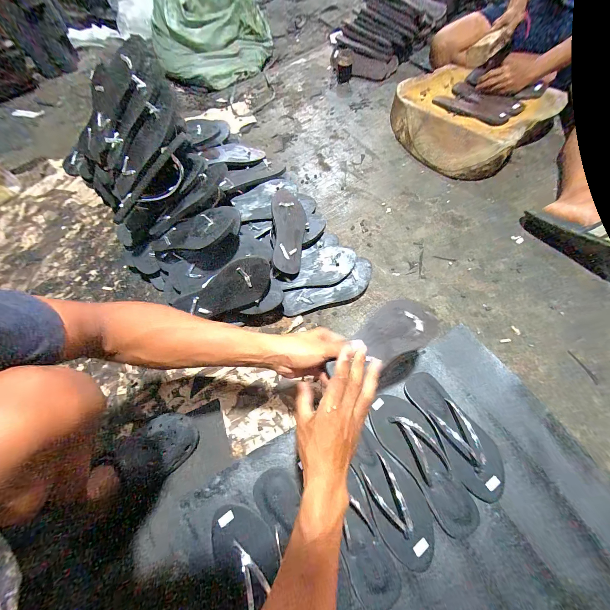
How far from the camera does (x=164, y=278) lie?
0.684 meters

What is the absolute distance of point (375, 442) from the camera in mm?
504

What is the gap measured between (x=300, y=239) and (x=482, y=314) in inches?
18.88

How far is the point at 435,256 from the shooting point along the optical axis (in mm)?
718

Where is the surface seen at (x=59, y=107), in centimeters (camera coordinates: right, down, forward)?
(-104.9, -84.2, 112.3)

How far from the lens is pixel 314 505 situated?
29.2 centimetres

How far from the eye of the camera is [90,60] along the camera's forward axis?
116.8 cm

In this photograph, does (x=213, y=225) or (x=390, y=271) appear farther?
(x=390, y=271)

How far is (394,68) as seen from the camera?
3.627ft

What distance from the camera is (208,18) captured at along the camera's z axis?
1147 millimetres

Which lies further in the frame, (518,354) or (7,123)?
(7,123)

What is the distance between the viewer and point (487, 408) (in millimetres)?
543

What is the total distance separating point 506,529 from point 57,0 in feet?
10.525

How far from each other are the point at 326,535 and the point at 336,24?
80.72 inches

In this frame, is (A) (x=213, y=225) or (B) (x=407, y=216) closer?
(A) (x=213, y=225)

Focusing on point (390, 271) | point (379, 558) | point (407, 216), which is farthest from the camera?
point (407, 216)

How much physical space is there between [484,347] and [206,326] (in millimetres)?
594

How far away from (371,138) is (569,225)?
645mm

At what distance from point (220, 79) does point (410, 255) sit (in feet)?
3.986

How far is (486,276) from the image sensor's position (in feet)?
2.243

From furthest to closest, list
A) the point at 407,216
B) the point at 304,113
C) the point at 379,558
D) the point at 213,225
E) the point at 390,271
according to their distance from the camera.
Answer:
the point at 304,113
the point at 407,216
the point at 390,271
the point at 213,225
the point at 379,558

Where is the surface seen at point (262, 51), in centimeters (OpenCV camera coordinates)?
(-20.1, -120.2, 124.8)

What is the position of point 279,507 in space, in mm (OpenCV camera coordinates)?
(-45, 356, 462)
